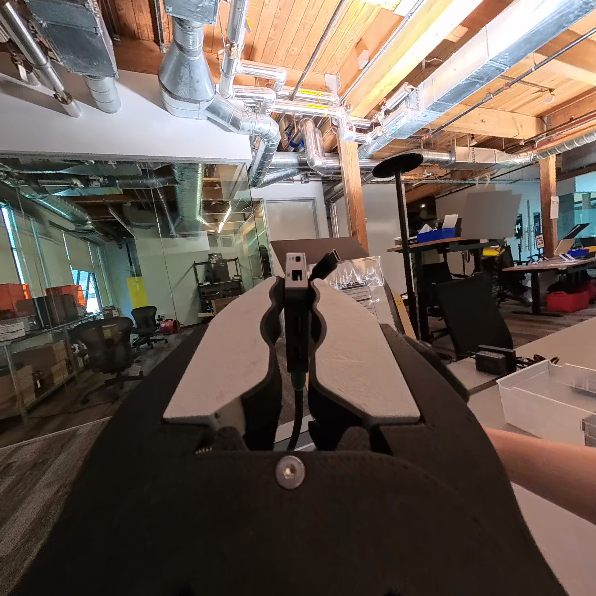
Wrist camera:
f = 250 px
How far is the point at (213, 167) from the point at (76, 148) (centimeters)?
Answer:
About 181.4 centimeters apart.
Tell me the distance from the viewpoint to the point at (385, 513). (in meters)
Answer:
Maybe 0.044 meters.
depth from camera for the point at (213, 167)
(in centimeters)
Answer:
372.4 centimeters, roughly.
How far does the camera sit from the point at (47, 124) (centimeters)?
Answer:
Roughly 208.9 centimeters.
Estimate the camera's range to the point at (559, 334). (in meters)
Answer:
I'd estimate 1.150 meters.
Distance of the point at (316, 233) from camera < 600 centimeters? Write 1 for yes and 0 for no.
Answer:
1
